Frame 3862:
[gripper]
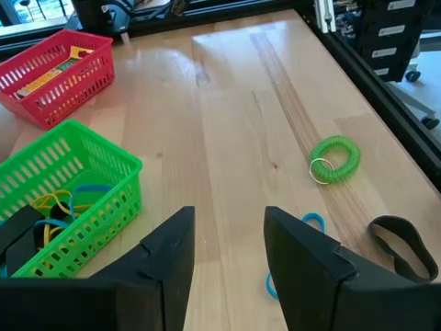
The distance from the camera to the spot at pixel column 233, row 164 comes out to thirty centimetres.
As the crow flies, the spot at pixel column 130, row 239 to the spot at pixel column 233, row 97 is twenty-two centimetres.
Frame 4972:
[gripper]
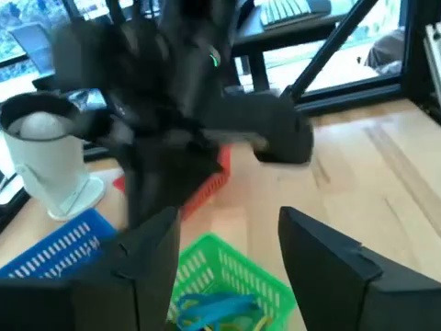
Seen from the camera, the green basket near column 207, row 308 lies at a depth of twenty-seven centimetres.
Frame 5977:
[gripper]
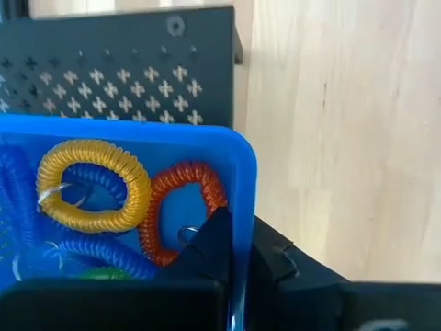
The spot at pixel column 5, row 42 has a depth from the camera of sixteen centimetres.
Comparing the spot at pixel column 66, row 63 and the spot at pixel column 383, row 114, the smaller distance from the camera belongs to the spot at pixel column 66, row 63.
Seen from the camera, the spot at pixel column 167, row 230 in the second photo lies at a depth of eight centimetres.
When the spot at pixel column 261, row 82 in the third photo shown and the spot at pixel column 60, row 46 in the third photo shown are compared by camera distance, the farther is the spot at pixel column 261, row 82 in the third photo shown.
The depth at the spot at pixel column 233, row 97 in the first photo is thirty-eight centimetres.
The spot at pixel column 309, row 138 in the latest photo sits thirty-one centimetres from the camera.
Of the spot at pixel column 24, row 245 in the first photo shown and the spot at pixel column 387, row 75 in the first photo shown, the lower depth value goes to the spot at pixel column 24, row 245 in the first photo shown.
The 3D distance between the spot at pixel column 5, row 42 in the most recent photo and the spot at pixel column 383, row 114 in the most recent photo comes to thirty-one centimetres.
